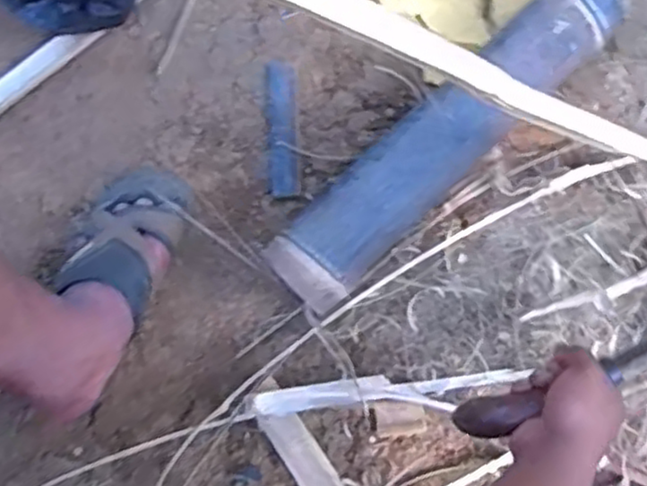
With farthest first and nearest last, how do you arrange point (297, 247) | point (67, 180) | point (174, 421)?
point (67, 180), point (174, 421), point (297, 247)

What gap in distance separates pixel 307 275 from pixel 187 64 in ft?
1.119

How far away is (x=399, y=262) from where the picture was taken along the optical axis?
0.772 m

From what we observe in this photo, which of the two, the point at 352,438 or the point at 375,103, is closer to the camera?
the point at 352,438

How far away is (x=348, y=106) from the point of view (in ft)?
2.778

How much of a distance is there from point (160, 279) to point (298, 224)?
187mm

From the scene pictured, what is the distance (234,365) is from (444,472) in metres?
0.252

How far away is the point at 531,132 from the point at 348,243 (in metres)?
0.260

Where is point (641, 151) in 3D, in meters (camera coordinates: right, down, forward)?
(0.305, -0.088, 0.652)

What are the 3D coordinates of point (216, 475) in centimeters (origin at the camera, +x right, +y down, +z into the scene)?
(-10.7, 23.9, 77.1)

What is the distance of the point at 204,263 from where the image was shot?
32.62 inches

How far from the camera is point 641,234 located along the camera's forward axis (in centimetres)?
73.9

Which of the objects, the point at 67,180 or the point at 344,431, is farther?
the point at 67,180

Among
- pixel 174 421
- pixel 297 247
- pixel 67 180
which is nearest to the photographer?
pixel 297 247

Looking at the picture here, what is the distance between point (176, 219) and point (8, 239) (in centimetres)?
20.9

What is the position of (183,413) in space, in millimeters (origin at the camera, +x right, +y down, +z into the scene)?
(-145, 181, 802)

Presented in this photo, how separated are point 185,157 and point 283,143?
0.393ft

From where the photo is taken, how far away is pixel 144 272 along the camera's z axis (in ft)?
2.623

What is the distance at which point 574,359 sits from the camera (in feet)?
1.822

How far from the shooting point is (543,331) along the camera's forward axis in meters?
0.719

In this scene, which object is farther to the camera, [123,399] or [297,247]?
[123,399]

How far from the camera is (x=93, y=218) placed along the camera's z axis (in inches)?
33.27

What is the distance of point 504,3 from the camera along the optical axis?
0.841 m
